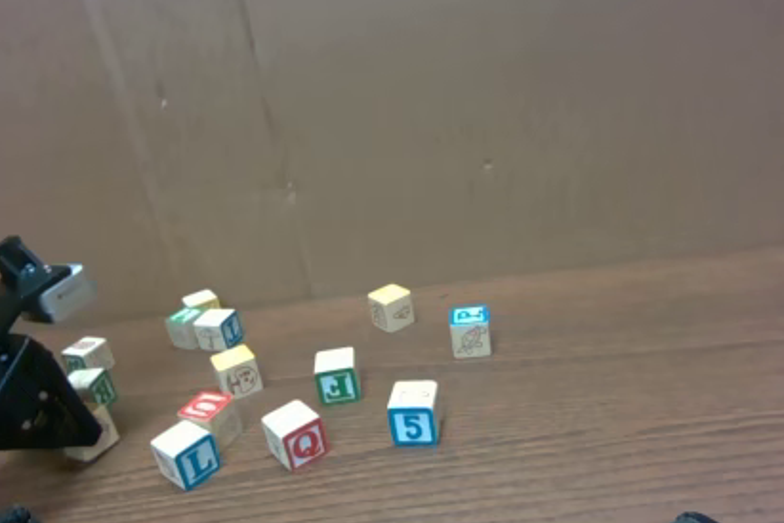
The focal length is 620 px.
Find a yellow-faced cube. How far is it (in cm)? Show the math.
Location: (239, 375)
Edges: (230, 350), (244, 396)
Size in the image = √((244 − 230)² + (396 − 350)²) = 48 px
Actual size ≈ 3.8 cm
Depth = focal length × actual size / size in the image = 620 × 3.8 / 48 = 49.1 cm
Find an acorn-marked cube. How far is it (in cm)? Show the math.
Location: (292, 426)
Edges: (282, 407), (310, 463)
Size in the image = √((310 − 282)² + (463 − 407)²) = 63 px
Actual size ≈ 4.1 cm
Depth = focal length × actual size / size in the image = 620 × 4.1 / 63 = 40.3 cm
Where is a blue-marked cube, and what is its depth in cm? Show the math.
Location: (416, 394)
Edges: (413, 380), (413, 445)
Size in the image = 445 − 380 = 65 px
Actual size ≈ 4.2 cm
Depth = focal length × actual size / size in the image = 620 × 4.2 / 65 = 40.1 cm
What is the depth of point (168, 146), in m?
0.603
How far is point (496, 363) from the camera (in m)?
0.475
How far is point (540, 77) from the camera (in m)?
0.532
